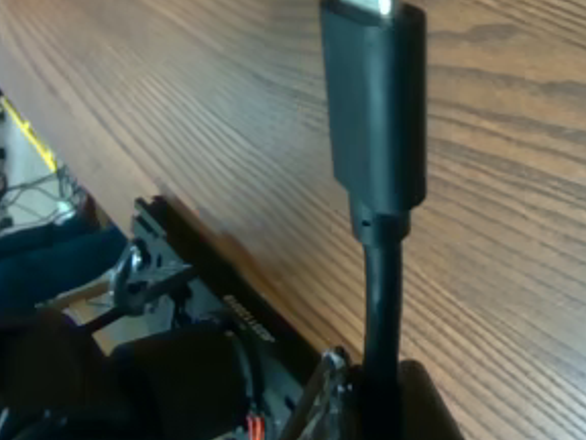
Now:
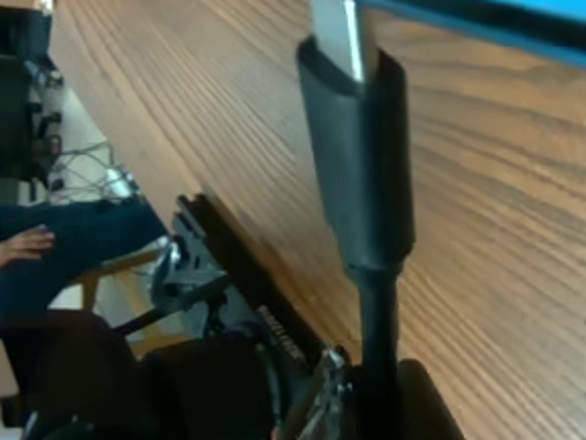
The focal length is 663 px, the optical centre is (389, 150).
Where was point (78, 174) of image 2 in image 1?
[26, 208]
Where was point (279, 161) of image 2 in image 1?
[237, 154]
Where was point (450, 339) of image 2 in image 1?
[416, 301]
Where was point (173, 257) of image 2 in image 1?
[135, 260]
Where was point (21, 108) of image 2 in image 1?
out of view
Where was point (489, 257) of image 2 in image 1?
[446, 216]
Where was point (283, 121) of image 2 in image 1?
[236, 111]
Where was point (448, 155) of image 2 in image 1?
hidden
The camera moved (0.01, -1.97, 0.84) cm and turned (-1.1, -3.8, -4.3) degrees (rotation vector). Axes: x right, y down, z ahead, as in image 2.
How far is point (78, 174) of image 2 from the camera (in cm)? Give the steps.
Same point in image 1: (26, 208)
Lens distortion: small
With the camera's turn undone = (26, 208) rotated by (1.1, 3.8, 4.3) degrees = (79, 169)
Shift in y = 169 - 174 = -5 px, too small to triangulate
Depth by eye: about 285.8 cm
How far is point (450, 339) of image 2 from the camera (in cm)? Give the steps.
Same point in image 1: (416, 301)
Lens distortion: small
With the camera's turn undone = (416, 301) rotated by (1.1, 3.8, 4.3) degrees = (449, 292)
Shift in y = 292 - 339 = -47 px
Pixels from centre = 292 - 150 = 142 px
Depth = (focal length * move down - pixels from centre * move ahead) / shift = (663 * (-1.97) - 142 * 0.84) / (-47) = (-1306.11 - 119.28) / (-47) = -1425.39 / (-47) = 30.3 cm
